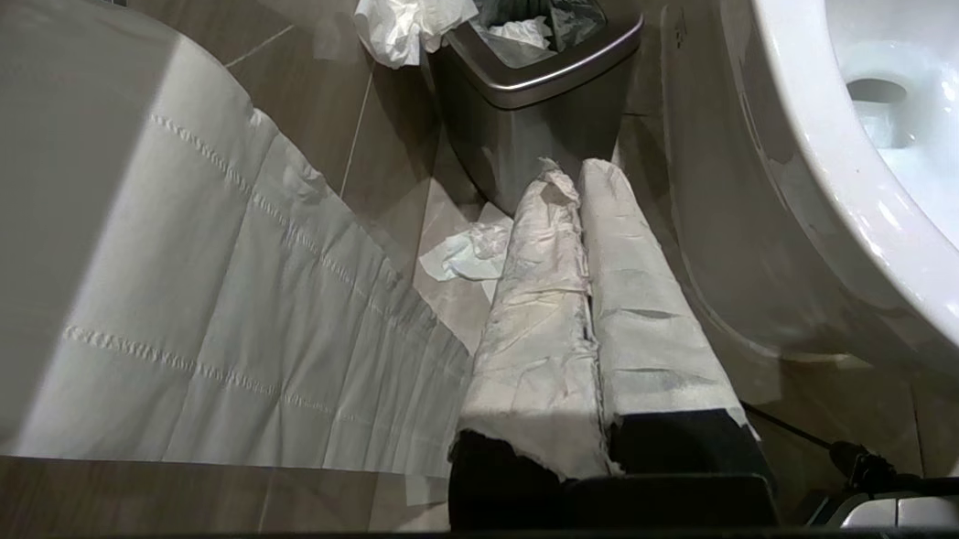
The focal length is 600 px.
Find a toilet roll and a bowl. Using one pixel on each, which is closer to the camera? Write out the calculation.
Toilet roll: at (68, 201), depth: about 13.0 cm
Bowl: at (939, 155), depth: about 55.0 cm
Depths: 13.0 < 55.0
Answer: toilet roll
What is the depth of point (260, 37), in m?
0.356
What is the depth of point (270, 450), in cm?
20.7
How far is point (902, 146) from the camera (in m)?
0.574
